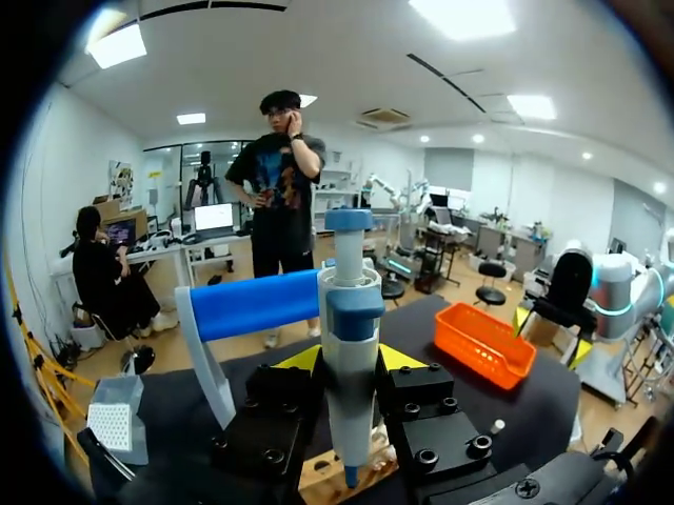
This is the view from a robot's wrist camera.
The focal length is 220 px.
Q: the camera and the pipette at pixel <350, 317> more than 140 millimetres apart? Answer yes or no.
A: No
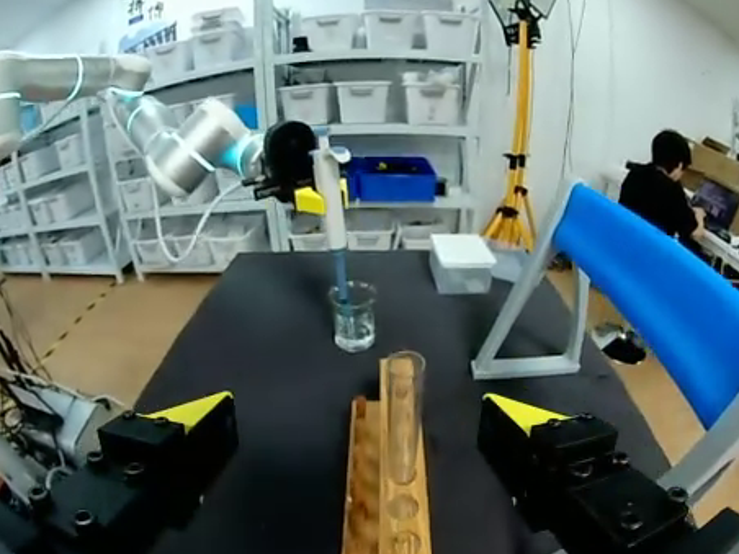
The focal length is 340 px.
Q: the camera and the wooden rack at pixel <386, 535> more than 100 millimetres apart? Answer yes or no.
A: Yes
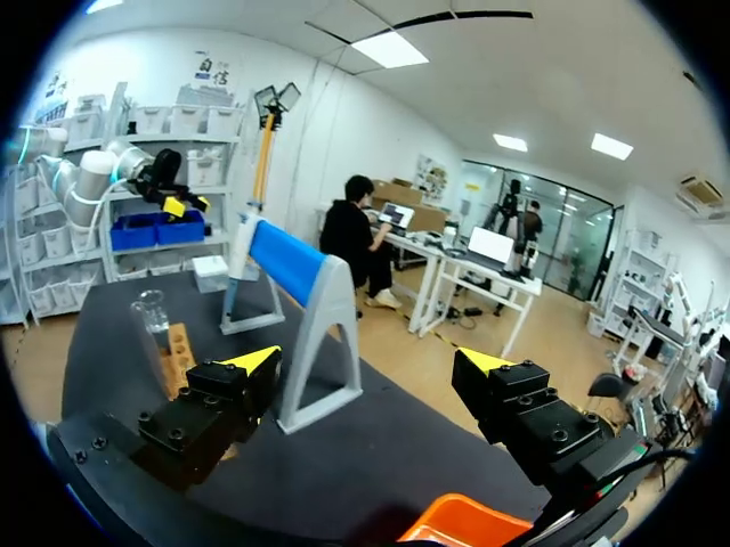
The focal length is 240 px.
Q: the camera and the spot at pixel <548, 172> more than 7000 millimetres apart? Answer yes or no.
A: No
